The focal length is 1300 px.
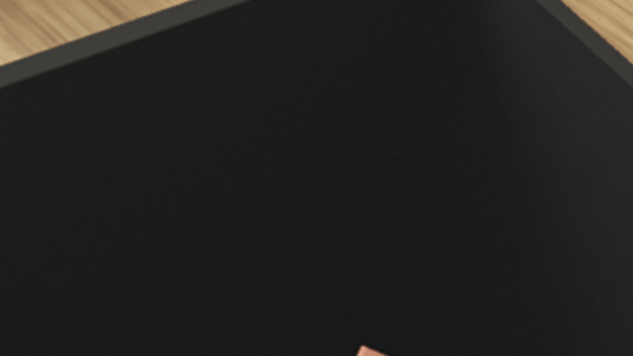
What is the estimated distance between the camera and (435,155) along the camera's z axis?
34.5cm

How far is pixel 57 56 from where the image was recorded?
25.5cm

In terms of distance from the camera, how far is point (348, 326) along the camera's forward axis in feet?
1.362

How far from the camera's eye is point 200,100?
29.2cm

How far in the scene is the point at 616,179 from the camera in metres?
0.294
